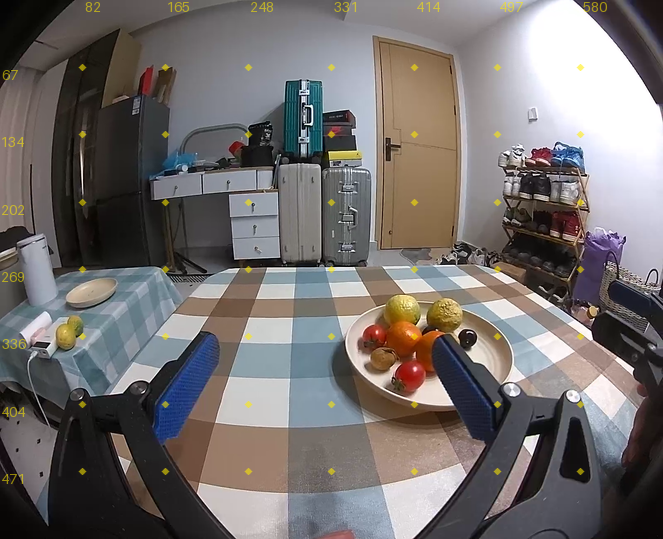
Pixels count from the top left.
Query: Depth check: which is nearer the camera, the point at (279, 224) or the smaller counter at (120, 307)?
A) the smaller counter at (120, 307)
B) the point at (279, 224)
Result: A) the smaller counter at (120, 307)
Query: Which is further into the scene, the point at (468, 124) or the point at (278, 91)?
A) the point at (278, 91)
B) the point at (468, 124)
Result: B) the point at (468, 124)
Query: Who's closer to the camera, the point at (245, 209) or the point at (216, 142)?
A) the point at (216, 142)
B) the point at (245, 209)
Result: B) the point at (245, 209)
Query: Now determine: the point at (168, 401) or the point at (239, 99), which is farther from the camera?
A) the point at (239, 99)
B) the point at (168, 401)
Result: A) the point at (239, 99)
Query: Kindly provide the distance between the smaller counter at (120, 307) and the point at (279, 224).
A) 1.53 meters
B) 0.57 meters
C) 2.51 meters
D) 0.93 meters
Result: A) 1.53 meters
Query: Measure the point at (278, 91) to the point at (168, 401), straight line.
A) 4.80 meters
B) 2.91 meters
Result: B) 2.91 meters
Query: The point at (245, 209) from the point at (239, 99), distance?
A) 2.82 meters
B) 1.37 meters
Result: B) 1.37 meters
